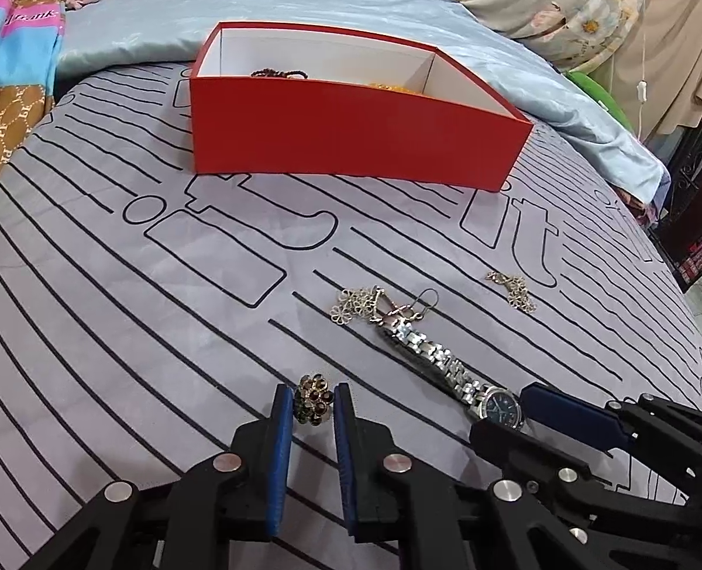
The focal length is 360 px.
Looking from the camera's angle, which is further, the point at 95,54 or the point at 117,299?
the point at 95,54

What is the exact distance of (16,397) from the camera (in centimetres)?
9.8

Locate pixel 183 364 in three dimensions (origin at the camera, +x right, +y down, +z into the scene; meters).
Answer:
(-0.068, 0.032, 0.133)

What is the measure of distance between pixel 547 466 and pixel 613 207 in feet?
1.202

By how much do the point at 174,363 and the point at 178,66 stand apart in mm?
351

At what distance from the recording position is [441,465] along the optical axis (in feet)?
0.436

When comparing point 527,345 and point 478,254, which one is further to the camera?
point 478,254

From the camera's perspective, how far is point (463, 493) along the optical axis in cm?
7.2

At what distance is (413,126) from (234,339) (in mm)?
163

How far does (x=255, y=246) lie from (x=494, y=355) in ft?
0.443

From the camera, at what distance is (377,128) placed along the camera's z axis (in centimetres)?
20.4

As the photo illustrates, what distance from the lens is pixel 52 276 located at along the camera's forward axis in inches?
5.35

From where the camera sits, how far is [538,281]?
217 millimetres

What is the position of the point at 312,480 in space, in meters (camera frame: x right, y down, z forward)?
(-0.013, 0.072, 0.118)

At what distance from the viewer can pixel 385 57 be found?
325mm

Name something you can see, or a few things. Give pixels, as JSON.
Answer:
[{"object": "beaded ring", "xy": [311, 399]}]

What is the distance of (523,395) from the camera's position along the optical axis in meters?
0.156

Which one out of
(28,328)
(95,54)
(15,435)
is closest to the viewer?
(15,435)
